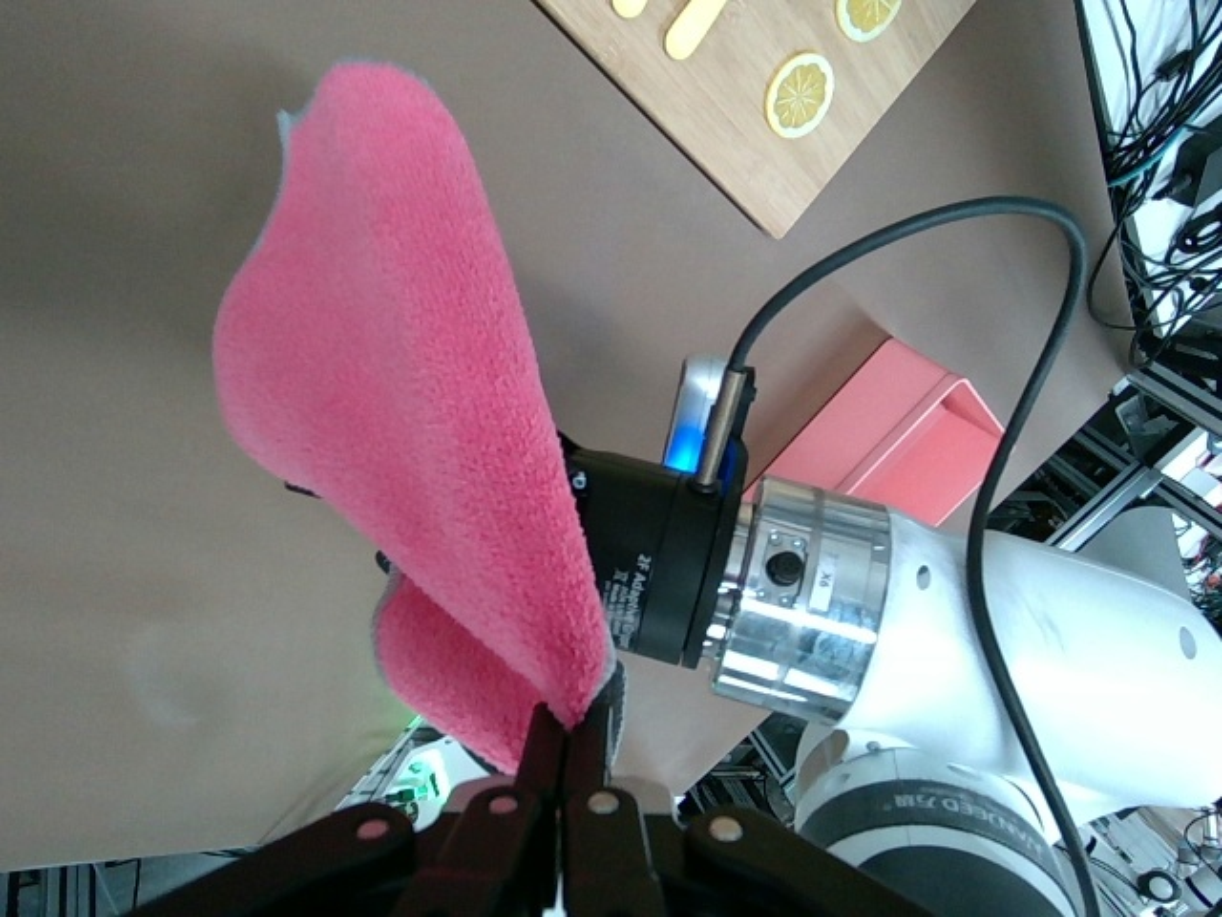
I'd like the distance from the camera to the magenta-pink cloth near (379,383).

16.3 cm.

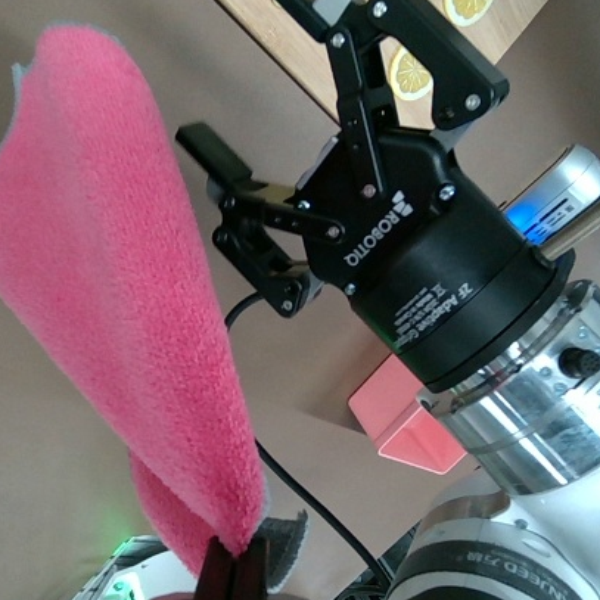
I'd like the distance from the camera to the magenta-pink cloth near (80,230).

16.3 cm.

